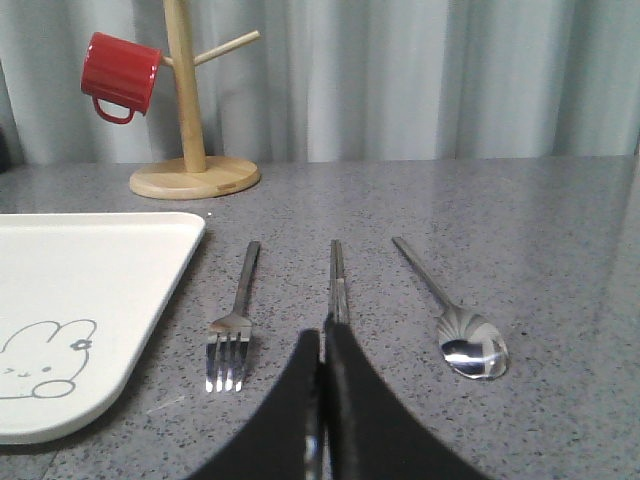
Which way does the fork located at [230, 332] slide in the picture if it's pulled away from the spoon located at [472, 345], left or right? Return JSON.
=> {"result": "left"}
If the fork located at [230, 332] is nudged a bit to the right in the camera view, does the horizontal gap between it and the spoon located at [472, 345] shrink? Return JSON.
=> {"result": "yes"}
Sorting the image centre and the tray located at [90, 279] by x descending, which comes first, the centre or the object? Return JSON.
=> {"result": "the centre"}
